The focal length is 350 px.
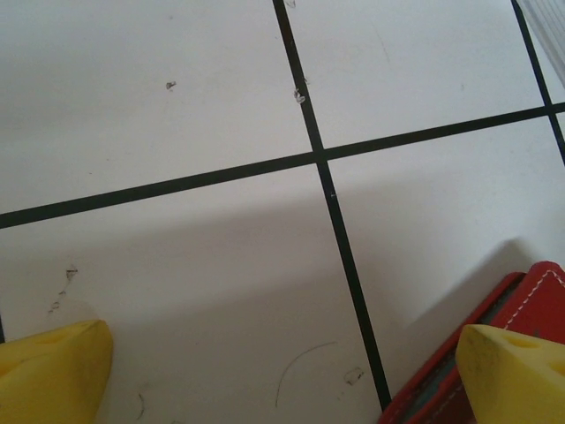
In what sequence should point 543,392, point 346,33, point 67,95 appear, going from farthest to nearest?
point 346,33 → point 67,95 → point 543,392

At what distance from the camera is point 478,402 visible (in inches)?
3.38

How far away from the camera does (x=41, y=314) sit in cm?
9.3

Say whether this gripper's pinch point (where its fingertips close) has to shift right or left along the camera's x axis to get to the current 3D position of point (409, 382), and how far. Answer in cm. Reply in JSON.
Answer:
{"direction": "right", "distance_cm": 3.9}

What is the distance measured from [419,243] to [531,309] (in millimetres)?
38

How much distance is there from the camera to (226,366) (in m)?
0.10

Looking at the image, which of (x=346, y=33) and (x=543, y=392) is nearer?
(x=543, y=392)

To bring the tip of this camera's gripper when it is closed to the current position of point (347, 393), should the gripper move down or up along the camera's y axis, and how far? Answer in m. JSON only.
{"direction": "down", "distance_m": 0.021}

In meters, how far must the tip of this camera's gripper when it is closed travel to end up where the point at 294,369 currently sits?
0.02

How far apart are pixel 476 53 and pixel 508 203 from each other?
0.195ft

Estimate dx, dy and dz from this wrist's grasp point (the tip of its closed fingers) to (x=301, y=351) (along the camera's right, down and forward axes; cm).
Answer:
(0.5, 0.7, 1.2)

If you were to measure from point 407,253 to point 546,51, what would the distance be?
0.11 m

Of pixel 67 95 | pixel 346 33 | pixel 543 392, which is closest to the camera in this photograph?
pixel 543 392

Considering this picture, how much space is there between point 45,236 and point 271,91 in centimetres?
8.0

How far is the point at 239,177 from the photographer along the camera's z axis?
10.9 cm

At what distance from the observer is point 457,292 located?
11.9 cm

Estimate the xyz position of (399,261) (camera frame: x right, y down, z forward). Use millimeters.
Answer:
(40, 16, 116)

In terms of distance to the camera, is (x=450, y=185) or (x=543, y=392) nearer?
(x=543, y=392)

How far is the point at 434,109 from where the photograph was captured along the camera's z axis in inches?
5.00

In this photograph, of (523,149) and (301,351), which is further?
(523,149)

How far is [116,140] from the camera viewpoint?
0.337 feet

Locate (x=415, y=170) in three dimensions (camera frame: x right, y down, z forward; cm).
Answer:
(4.7, -1.5, 12.2)

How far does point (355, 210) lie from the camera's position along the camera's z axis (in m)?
0.12

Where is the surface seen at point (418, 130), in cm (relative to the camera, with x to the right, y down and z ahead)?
(4.9, -3.0, 12.4)

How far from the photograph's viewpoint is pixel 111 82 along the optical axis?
105mm

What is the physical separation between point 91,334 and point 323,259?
0.220ft

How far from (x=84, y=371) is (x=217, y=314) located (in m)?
0.04
